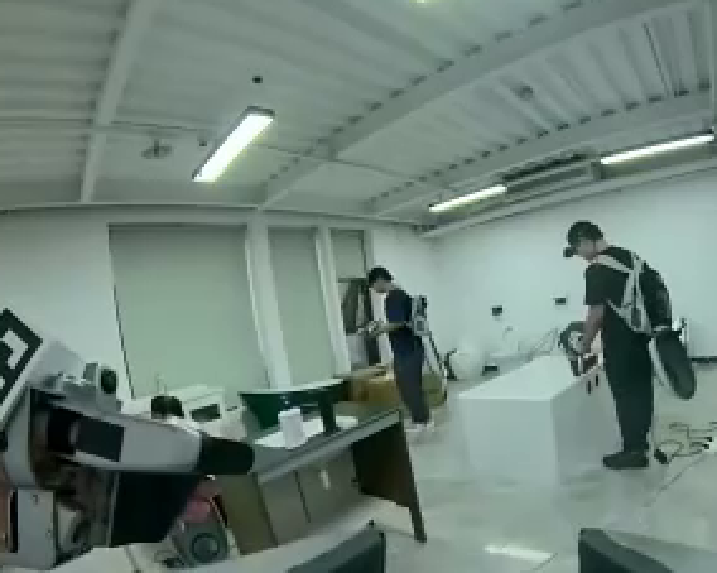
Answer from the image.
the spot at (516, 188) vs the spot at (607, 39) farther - The spot at (516, 188)
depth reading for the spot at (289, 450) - 1.44 m
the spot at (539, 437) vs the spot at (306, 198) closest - The spot at (539, 437)
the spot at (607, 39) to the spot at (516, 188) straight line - 2.83 m
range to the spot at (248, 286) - 4.82 m
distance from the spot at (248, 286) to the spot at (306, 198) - 1.33 m
